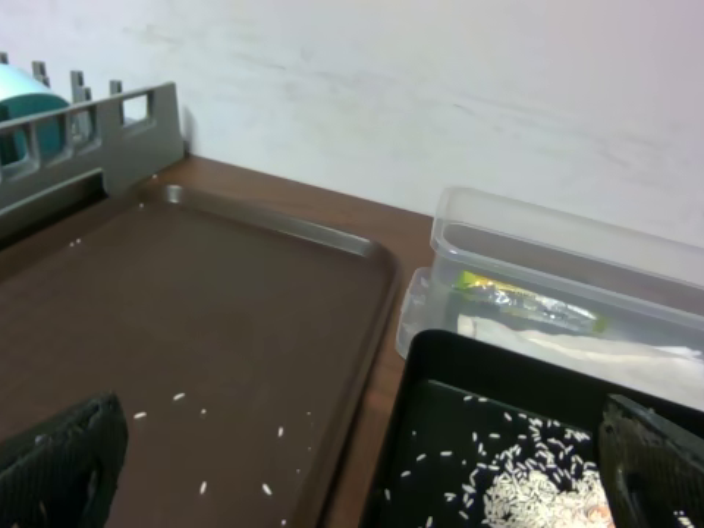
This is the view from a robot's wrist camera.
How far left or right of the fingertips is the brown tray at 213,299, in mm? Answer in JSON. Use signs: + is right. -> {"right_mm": -116}
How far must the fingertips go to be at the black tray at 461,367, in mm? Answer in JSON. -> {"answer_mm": 268}
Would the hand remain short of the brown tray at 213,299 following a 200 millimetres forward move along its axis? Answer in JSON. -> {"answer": true}
